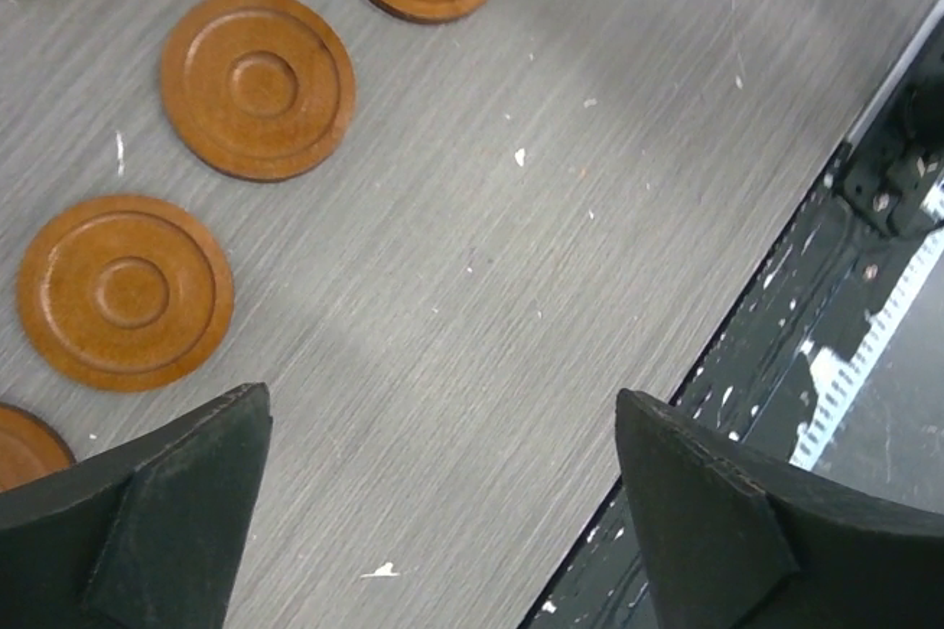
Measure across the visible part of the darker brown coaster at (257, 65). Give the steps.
Real span ≈ 10.8 cm
Opposite edges: (160, 86), (354, 86)
Span in the image = 354 - 160 = 194 px
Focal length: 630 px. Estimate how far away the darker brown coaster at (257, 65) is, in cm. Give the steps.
Distance = focal length · real span / span in the image = 630 · 10.8 / 194 = 35.1 cm
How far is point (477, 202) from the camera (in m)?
0.406
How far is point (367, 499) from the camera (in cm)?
38.8
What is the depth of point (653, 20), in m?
0.439
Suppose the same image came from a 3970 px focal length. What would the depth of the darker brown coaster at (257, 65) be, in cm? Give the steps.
Distance = focal length · real span / span in the image = 3970 · 10.8 / 194 = 221.0 cm
